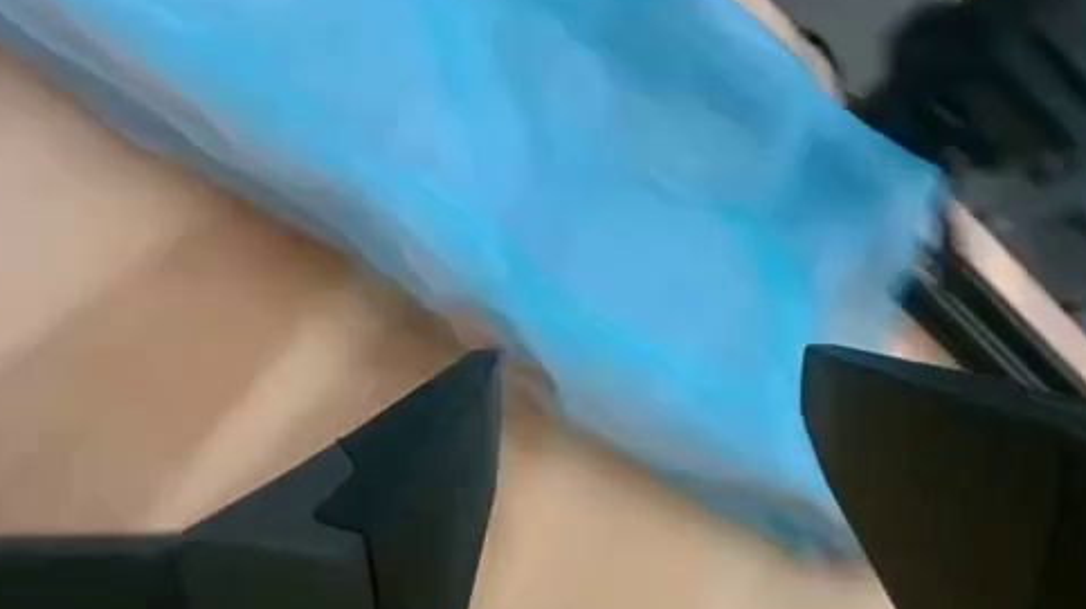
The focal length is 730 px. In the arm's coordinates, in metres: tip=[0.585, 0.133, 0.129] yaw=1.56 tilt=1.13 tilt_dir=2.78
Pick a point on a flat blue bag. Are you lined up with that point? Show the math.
Flat blue bag: pixel (423, 111)
Where the gripper would land if it went straight down: (344, 556)
Offset right in the picture ≈ -0.008 m (measured in the arm's xy plane; from this camera angle, the point appears right of the landing spot)
Offset up in the picture ≈ 0.150 m
Picture right, in the arm's axes = (cos(yaw), sin(yaw)) = (cos(1.56), sin(1.56)) = (0.011, 1.000)
Picture up, in the arm's axes = (-sin(yaw), cos(yaw)) = (-1.000, 0.011)
Move = offset right × picture right + offset up × picture up = -0.008 × (0.011, 1.000) + 0.150 × (-1.000, 0.011) = (-0.150, -0.006) m
Target = tip + move = (0.585, 0.133) + (-0.150, -0.006) = (0.435, 0.127) m
Length of the move = √((-0.150)² + (-0.006)²) = 0.150 m
Lined up (within 0.02 m)? 0.150 ≥ 0.02, so no
